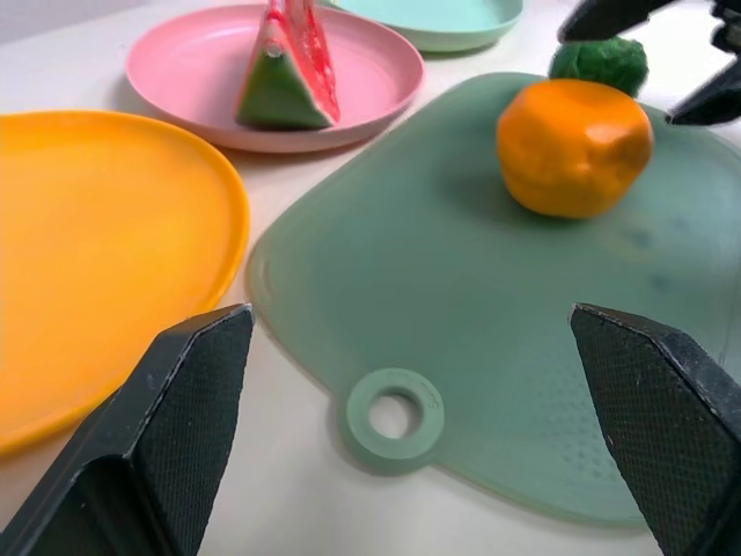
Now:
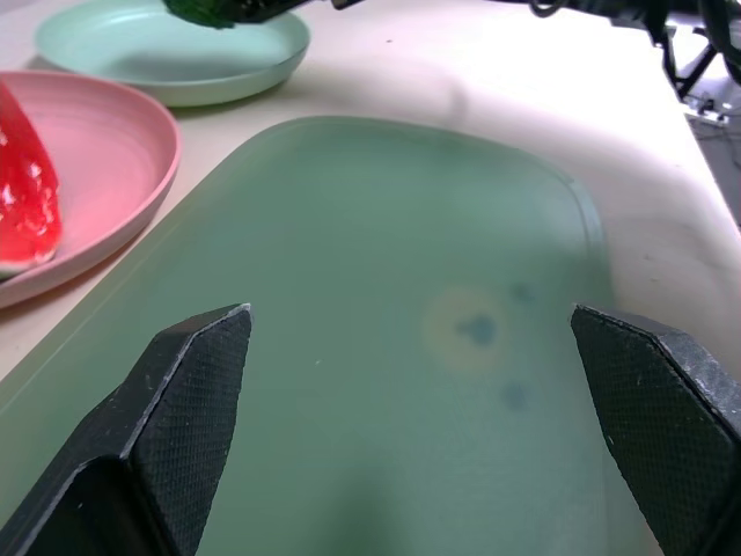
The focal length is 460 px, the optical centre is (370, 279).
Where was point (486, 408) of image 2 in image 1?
[632, 285]
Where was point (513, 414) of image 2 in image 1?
[652, 294]
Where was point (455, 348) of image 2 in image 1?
[614, 245]
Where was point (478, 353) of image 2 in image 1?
[632, 253]
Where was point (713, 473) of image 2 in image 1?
on the gripper
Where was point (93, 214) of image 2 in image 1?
[354, 110]
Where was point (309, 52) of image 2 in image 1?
[514, 24]
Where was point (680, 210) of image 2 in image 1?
out of view
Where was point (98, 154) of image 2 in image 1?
[355, 73]
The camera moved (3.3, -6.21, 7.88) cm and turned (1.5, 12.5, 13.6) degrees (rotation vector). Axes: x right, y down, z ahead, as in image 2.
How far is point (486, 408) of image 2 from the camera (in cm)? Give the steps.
Match in image 1: (632, 285)
Lens distortion: small
With the camera's turn undone = (632, 285) rotated by (-1.5, -12.5, -13.6) degrees = (509, 251)
Shift in y = 251 - 408 = -157 px
Pixels from centre = 251 - 279 = -28 px
Depth = (focal length * move down - pixels from centre * move ahead) / shift = (460 * (-6.21) - (-28) * 7.88) / (-157) = (-2856.6 - (-220.64)) / (-157) = -2635.96 / (-157) = 16.8 cm
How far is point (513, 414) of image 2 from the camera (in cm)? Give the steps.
Match in image 1: (652, 294)
Lens distortion: small
With the camera's turn undone = (652, 294) rotated by (-1.5, -12.5, -13.6) degrees = (527, 255)
Shift in y = 255 - 414 = -159 px
Pixels from centre = 255 - 279 = -24 px
Depth = (focal length * move down - pixels from centre * move ahead) / shift = (460 * (-6.21) - (-24) * 7.88) / (-159) = (-2856.6 - (-189.12)) / (-159) = -2667.48 / (-159) = 16.8 cm
